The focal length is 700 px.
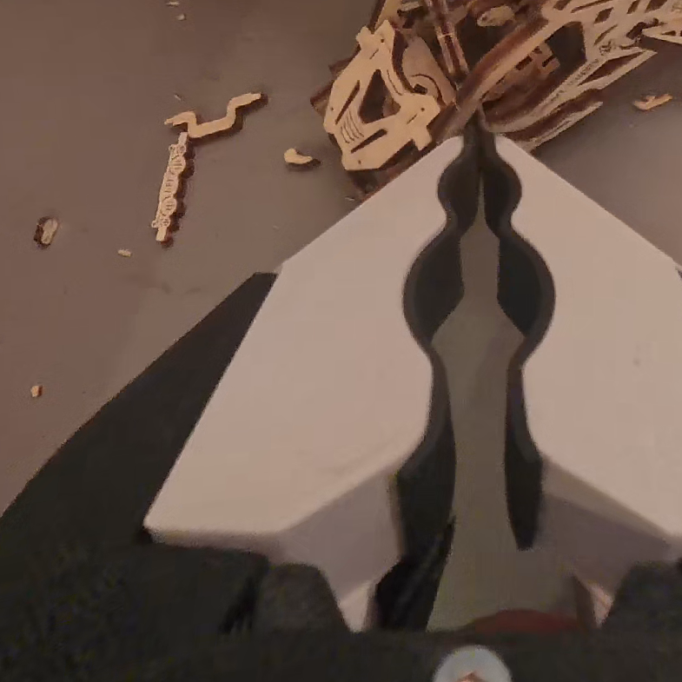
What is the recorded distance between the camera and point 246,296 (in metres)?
0.10

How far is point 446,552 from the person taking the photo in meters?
0.16

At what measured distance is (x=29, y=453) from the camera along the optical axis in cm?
22.6

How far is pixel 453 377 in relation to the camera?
166 mm

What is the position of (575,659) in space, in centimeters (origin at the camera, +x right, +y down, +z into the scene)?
(1.8, 2.3, 5.4)

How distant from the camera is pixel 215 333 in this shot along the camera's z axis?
0.297 ft

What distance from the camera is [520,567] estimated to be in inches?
6.08

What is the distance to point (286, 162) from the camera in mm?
196

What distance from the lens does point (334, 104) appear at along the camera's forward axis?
0.528 feet

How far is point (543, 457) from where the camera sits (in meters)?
0.07
